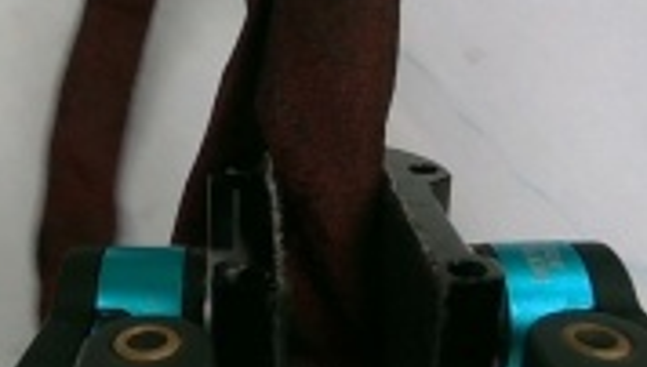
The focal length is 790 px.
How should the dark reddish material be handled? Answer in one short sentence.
Hold it firmly and move it slowly so it doesn't slip or snag.
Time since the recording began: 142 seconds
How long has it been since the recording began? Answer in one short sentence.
It has been 142 seconds since the recording began.
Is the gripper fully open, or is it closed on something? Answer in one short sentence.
The gripper looks closed on something.
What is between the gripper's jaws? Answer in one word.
Fabric
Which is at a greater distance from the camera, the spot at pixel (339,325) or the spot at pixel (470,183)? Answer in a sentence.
Depth comparison of the spot at pixel (339,325) and the spot at pixel (470,183): the farther is the spot at pixel (470,183).
